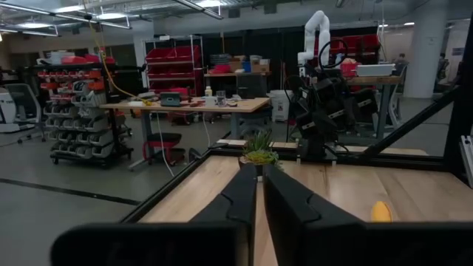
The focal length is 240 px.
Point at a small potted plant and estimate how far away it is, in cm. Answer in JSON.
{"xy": [260, 156], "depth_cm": 65.5}
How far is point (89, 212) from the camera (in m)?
2.06
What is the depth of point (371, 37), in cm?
372.7
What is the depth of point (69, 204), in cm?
219.3
